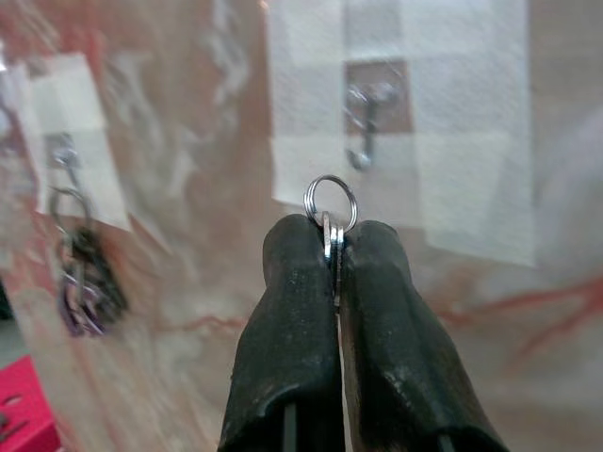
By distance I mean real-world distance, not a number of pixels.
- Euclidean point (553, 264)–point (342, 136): 78 mm
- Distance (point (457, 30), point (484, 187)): 46 mm
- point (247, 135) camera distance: 159 mm
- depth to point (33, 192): 280 mm
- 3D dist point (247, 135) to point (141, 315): 157 mm
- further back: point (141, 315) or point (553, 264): Point (141, 315)
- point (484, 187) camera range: 116 mm
